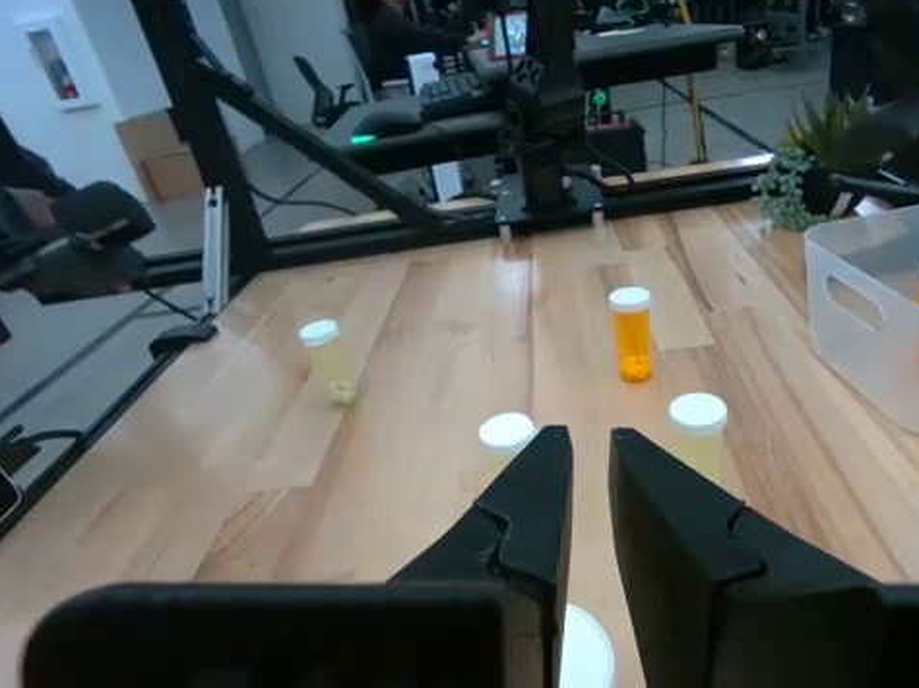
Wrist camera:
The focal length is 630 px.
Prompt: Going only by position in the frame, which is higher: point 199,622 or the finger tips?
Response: the finger tips

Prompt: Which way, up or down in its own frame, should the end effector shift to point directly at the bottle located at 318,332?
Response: down

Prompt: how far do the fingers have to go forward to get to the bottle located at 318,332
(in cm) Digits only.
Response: 31.0

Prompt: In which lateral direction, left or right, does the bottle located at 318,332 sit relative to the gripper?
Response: left

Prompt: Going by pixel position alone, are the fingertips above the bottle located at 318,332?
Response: no

